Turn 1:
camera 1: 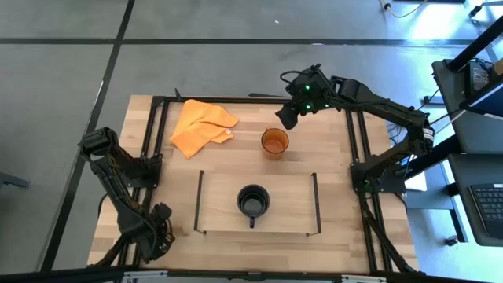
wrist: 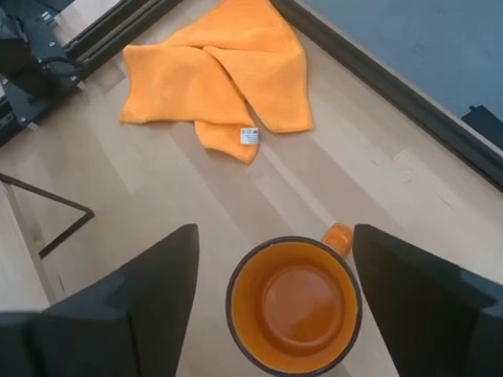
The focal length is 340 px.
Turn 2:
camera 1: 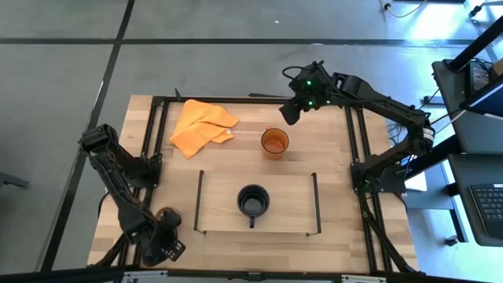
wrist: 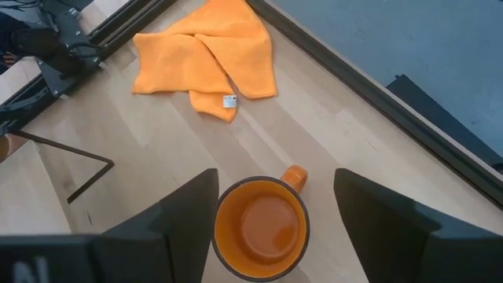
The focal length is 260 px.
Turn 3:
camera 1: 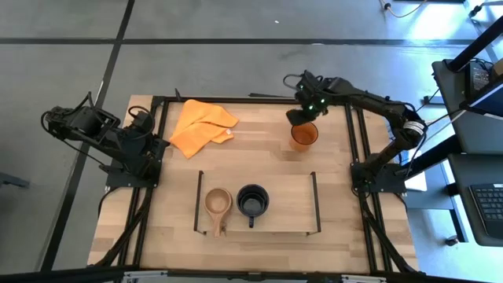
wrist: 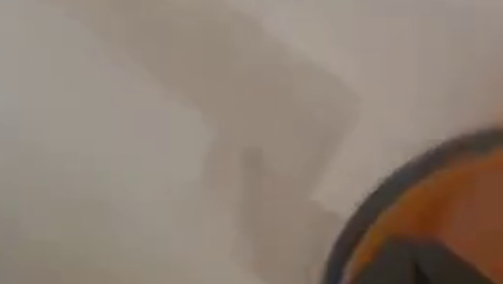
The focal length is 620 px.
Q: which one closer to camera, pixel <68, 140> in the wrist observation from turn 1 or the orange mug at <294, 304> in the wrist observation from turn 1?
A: the orange mug at <294, 304> in the wrist observation from turn 1
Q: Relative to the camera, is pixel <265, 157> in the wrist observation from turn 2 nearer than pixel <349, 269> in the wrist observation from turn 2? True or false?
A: false
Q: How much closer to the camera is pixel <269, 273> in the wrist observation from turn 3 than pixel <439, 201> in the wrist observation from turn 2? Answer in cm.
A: 5.4 cm
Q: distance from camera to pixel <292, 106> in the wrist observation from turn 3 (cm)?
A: 26.1 cm
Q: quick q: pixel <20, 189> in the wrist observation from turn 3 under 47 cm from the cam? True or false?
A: true
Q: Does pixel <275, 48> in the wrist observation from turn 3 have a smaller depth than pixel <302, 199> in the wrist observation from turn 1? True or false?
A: true
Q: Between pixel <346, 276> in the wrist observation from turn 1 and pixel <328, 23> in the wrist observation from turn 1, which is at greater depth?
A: pixel <328, 23> in the wrist observation from turn 1
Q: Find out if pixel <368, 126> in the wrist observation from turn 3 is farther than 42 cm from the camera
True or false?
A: false
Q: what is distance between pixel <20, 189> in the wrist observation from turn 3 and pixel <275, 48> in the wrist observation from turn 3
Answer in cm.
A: 17.1 cm
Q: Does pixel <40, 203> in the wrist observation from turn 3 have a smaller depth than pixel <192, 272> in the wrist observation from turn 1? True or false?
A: false
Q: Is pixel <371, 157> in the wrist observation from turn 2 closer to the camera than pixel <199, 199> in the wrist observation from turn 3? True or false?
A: false
